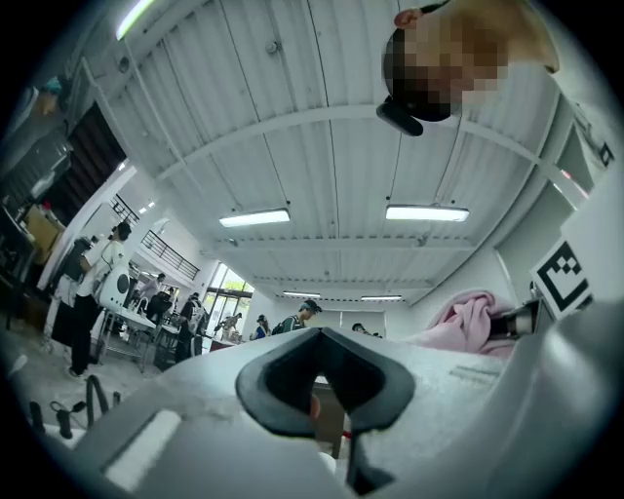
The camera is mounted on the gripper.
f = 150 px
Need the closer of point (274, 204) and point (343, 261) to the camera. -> Point (274, 204).
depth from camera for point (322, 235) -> 8.6 ft.
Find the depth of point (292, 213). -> 7.4 ft.
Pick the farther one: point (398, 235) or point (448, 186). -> Point (398, 235).
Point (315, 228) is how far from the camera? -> 8.1 ft.
